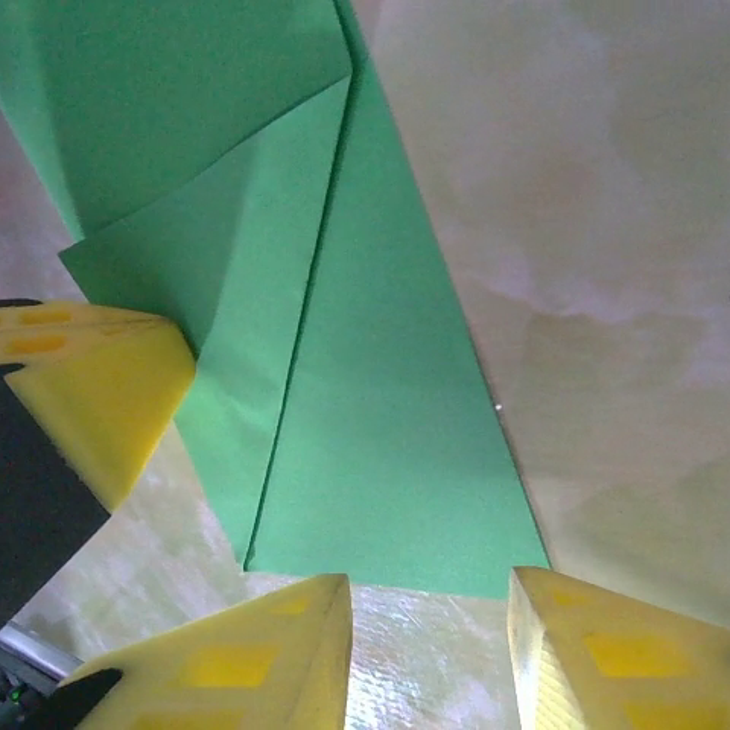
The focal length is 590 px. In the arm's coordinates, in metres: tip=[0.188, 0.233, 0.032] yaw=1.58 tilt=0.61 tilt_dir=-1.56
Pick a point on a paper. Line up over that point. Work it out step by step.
Paper: pixel (384, 443)
Going straight down, the gripper lands at: (495, 521)
Error right in the image ≈ -0.025 m
Error up in the image ≈ 0.009 m
Image right, in the arm's axes = (cos(yaw), sin(yaw)) = (cos(1.58), sin(1.58)) = (-0.009, 1.000)
Image up, in the arm's axes = (-sin(yaw), cos(yaw)) = (-1.000, -0.009)
Move = error right * image right + error up * image up = -0.025 * (-0.009, 1.000) + 0.009 * (-1.000, -0.009) = (-0.009, -0.025) m
Target = tip + move = (0.188, 0.233) + (-0.009, -0.025) = (0.179, 0.208) m
Distance to move = sqrt((-0.009)^2 + (-0.025)^2) = 0.027 m
Lined up already (within 0.02 m)? 0.027 >= 0.02, so no
